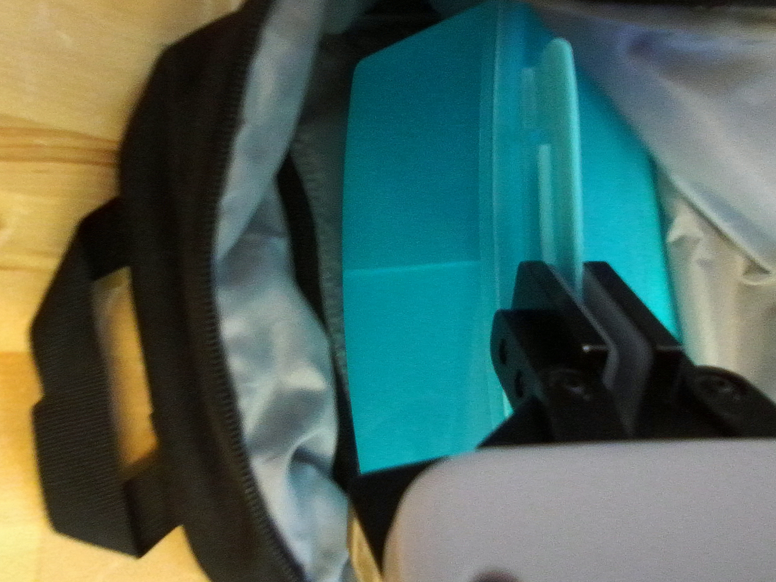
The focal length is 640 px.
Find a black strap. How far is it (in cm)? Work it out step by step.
Pixel: (105, 507)
Edges: (66, 250), (115, 549)
Size in the image = sqrt((115 - 66)^2 + (549 - 250)^2) = 303 px
True size ≈ 10.4 cm
Distance = focal length * true size / size in the image = 640 * 10.4 / 303 = 22.0 cm
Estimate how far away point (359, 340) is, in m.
0.21
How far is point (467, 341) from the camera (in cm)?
17.9
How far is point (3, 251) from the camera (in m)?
0.22
